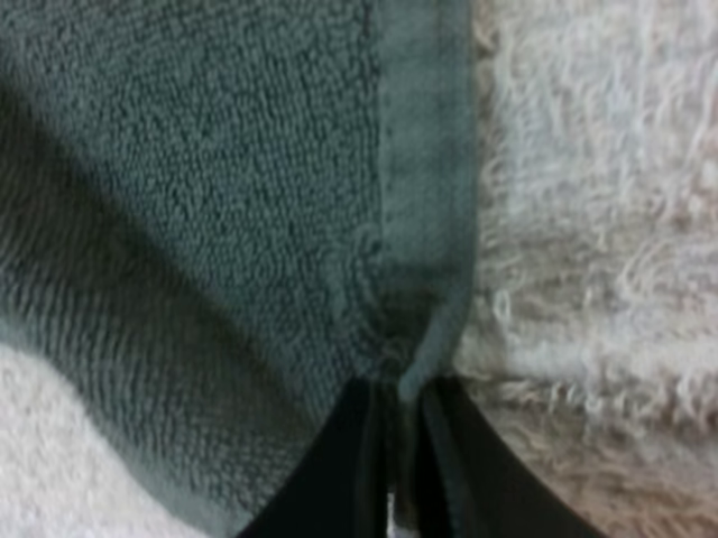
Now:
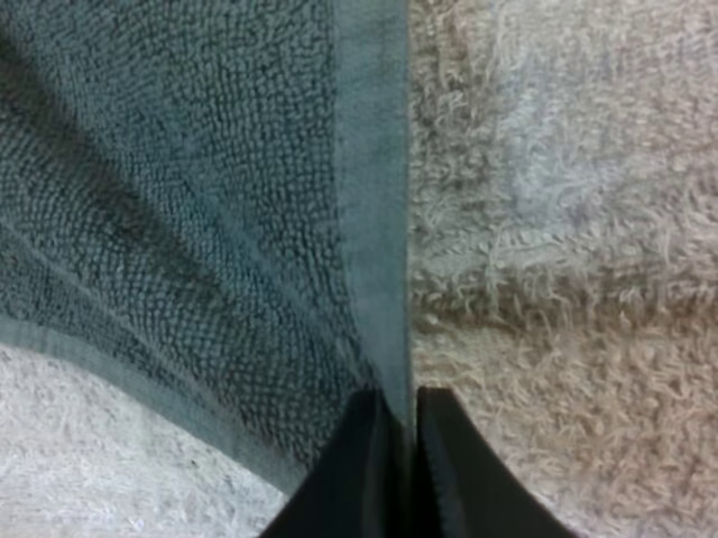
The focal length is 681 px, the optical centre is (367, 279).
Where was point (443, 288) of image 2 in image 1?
[660, 393]
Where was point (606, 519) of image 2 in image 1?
out of view
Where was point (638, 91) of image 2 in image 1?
out of view
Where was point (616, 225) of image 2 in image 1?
out of view
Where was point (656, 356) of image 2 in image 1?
out of view
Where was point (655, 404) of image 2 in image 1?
out of view
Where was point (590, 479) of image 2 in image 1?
out of view
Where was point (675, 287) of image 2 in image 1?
out of view
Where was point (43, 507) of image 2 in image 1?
out of view
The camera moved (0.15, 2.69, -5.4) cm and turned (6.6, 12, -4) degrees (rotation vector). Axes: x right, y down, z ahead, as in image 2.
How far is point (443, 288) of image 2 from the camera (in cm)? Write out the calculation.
Same point in image 1: (660, 393)
Lens distortion: small
Corrected for the turn = (660, 393) rotated by (-6.6, -12, 4) degrees = (497, 481)
Parallax in y = 481 - 288 = 193 px
Pixels from centre = 481 - 279 = 202 px
Depth = (focal length * move down - pixels from centre * move ahead) / parallax = (681 * 2.69 - 202 * (-5.4)) / 193 = (1831.89 - (-1090.8)) / 193 = 2922.69 / 193 = 15.1 cm
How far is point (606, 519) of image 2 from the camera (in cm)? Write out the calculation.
Same point in image 1: out of view, so can't triangulate
Depth ≈ 14.9 cm
